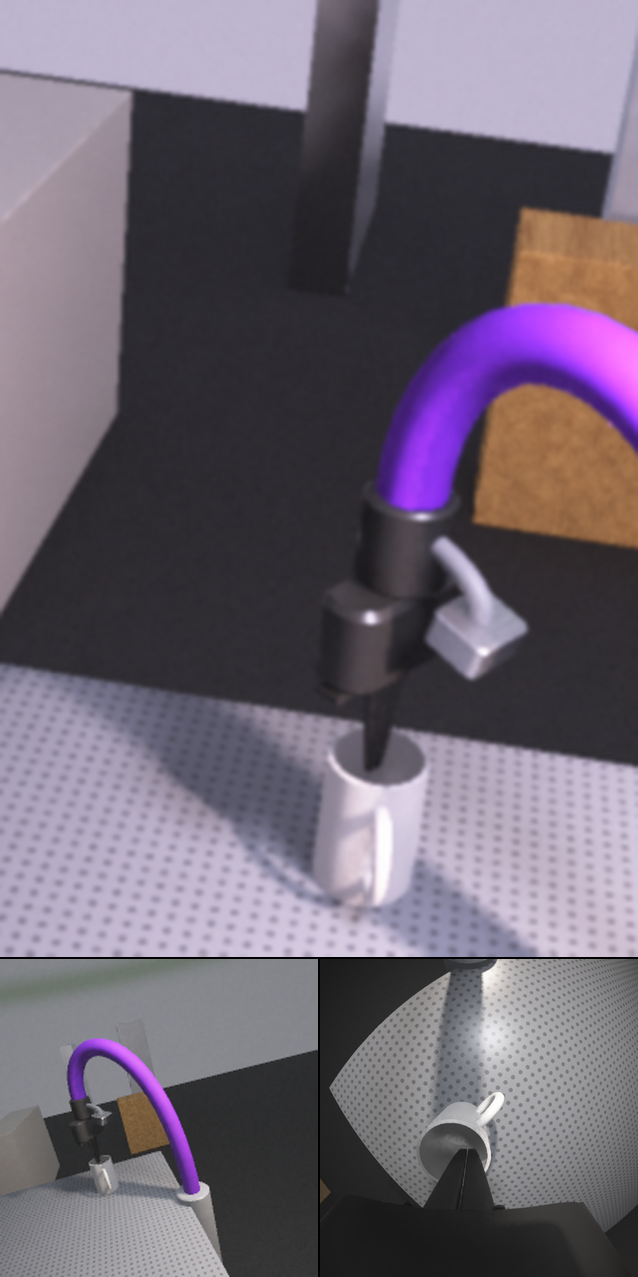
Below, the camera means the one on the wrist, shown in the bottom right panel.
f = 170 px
the surface at (567,1175) observed depth (cm)	26.8
closer one (the surface at (369,1152), the surface at (409,1050))	surface at (409,1050)
camera depth of the mug at (457,1134) (cm)	24.1
measured depth of the surface at (603,1144) (cm)	25.5
est. distance the surface at (409,1050) to the mug at (457,1134) (cm)	14.4
